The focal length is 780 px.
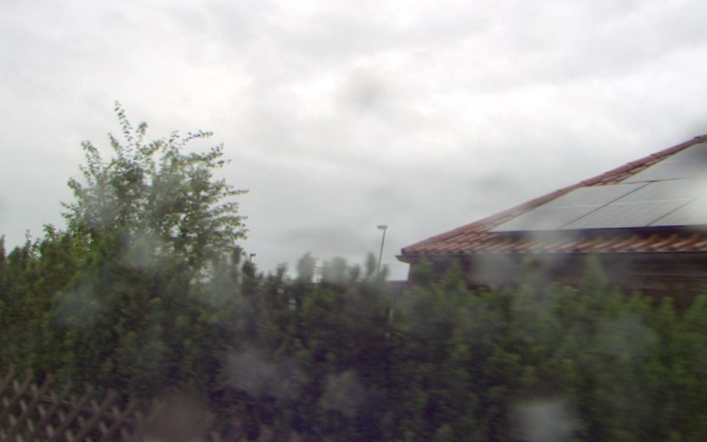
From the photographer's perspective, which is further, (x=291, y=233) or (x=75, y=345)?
(x=75, y=345)

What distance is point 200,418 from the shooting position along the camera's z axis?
14.8ft

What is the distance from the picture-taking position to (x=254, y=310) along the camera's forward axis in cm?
463

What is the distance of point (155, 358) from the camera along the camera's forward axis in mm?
4730

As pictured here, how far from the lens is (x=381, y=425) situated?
13.2ft

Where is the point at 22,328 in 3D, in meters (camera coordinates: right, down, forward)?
(-2.43, 0.75, 5.52)

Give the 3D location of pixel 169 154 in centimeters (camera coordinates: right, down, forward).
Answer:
(-234, -80, 993)

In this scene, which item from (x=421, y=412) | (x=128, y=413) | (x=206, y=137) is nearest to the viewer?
(x=421, y=412)

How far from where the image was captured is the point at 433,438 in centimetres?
387

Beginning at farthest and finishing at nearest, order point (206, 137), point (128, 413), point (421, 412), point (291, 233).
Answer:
point (206, 137), point (128, 413), point (291, 233), point (421, 412)

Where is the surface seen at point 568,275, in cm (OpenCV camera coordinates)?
(217, 55, 803)

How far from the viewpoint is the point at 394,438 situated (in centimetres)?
397

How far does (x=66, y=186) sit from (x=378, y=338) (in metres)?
5.86

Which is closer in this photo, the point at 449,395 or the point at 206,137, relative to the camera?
the point at 449,395

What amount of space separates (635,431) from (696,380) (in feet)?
1.35

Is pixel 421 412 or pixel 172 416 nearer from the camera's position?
pixel 421 412

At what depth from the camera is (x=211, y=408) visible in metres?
4.48

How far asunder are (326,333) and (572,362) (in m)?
1.30

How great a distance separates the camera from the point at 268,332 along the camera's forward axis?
438 cm

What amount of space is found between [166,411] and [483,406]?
177 centimetres

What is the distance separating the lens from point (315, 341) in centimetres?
418

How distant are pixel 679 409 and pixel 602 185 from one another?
7345 millimetres

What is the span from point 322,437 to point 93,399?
1.53 meters
